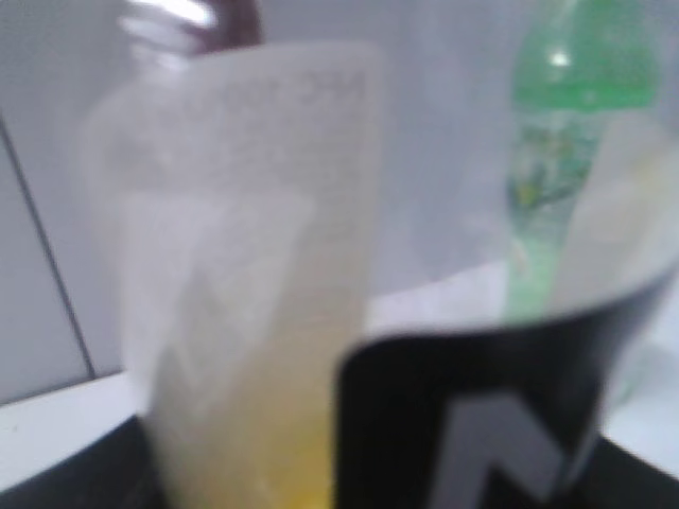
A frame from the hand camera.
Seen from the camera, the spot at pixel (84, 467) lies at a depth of seven centimetres.
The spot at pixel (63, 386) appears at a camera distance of twenty-nine centimetres.
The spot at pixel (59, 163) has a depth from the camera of twenty-five centimetres.
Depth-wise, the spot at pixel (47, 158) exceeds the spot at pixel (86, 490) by nineteen centimetres.
